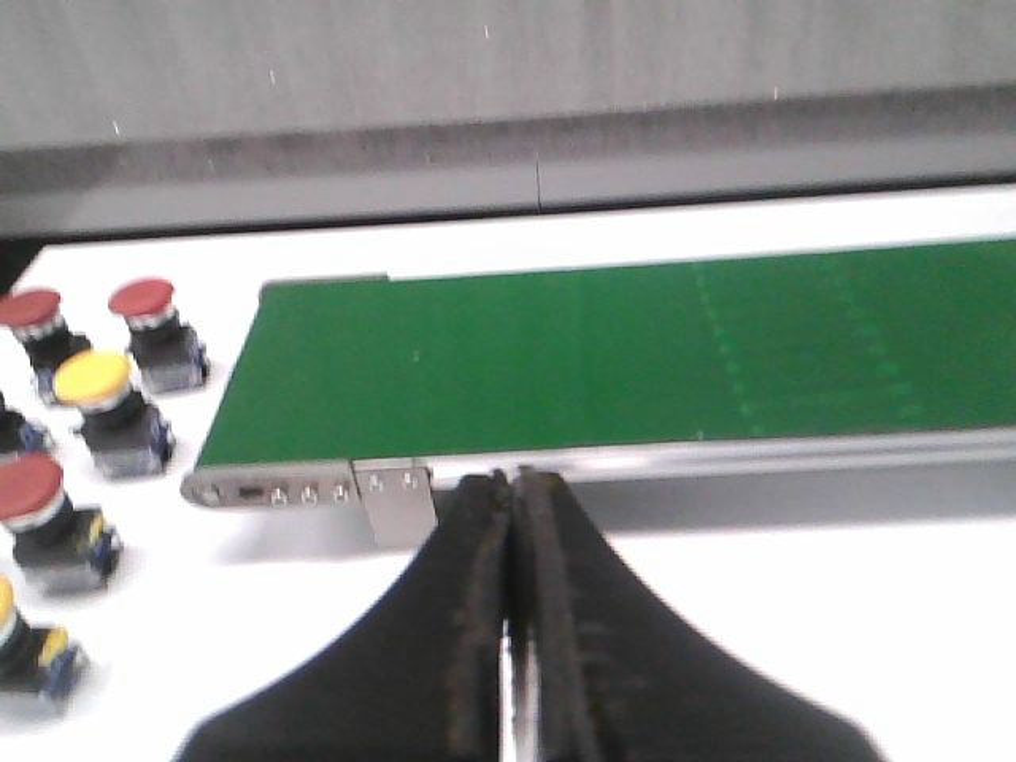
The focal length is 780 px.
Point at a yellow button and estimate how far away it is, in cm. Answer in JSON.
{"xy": [89, 377], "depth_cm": 40.8}
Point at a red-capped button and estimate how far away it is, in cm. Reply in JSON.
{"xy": [143, 297], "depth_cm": 46.4}
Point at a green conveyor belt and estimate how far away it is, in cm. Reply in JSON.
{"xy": [891, 340], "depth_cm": 38.9}
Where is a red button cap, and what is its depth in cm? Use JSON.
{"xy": [34, 477], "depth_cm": 35.9}
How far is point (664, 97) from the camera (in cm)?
60.2
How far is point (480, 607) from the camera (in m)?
0.08
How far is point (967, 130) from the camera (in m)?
0.64
